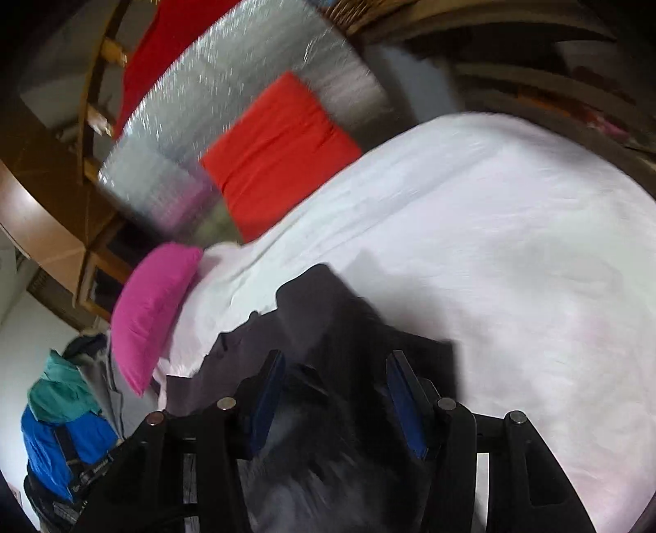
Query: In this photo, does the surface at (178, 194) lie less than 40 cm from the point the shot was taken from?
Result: No.
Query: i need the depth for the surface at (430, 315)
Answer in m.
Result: 0.219 m.
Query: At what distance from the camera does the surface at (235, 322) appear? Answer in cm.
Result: 44.1 cm.
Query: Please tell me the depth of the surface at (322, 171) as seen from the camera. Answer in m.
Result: 0.554 m.
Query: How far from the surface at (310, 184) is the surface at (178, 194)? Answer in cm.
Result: 55.7 cm.
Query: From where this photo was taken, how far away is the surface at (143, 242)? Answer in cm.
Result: 81.6 cm.
